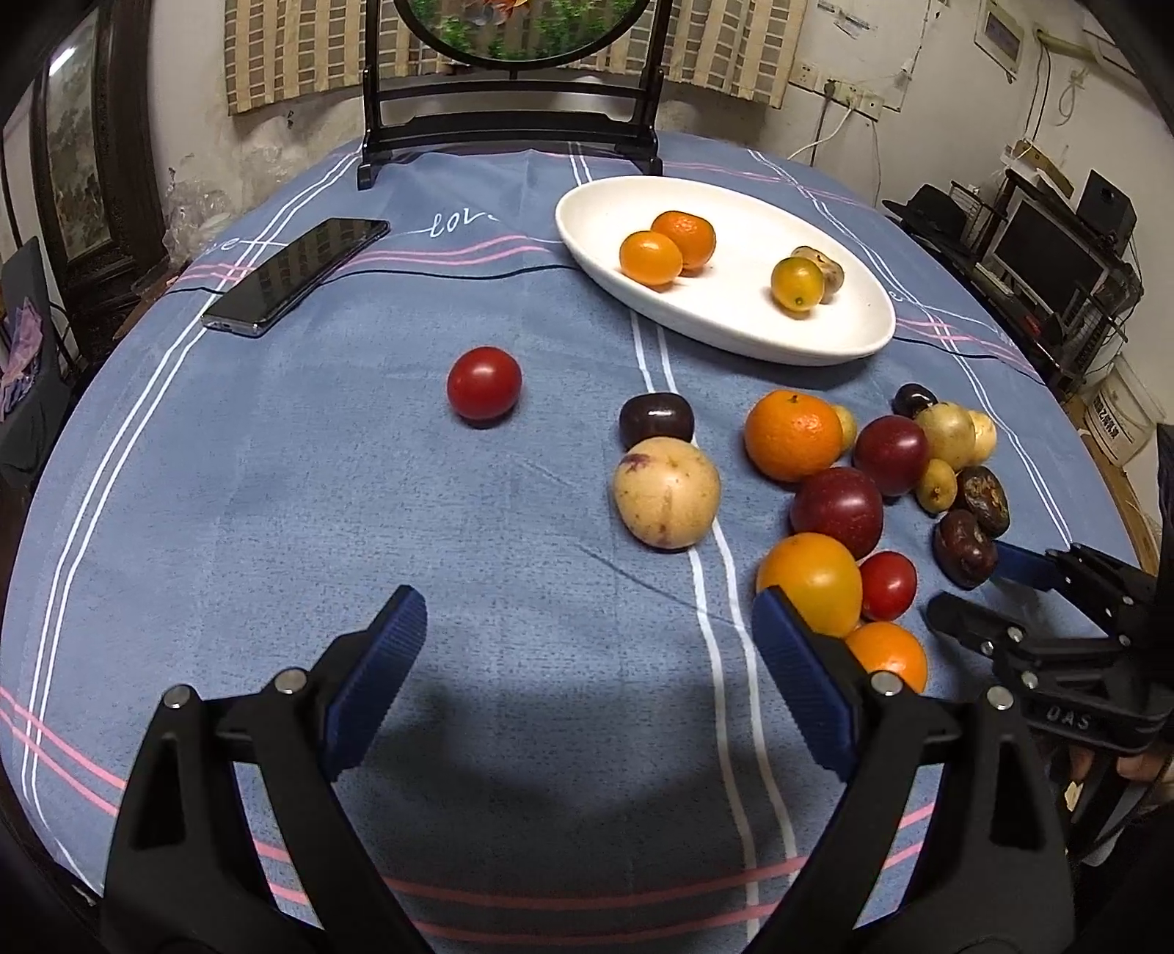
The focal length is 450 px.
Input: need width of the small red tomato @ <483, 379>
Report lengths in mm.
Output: 32 mm
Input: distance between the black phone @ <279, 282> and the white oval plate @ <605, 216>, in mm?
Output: 250 mm
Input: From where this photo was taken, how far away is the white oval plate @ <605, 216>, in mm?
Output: 316 mm
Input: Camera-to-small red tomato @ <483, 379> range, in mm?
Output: 181 mm
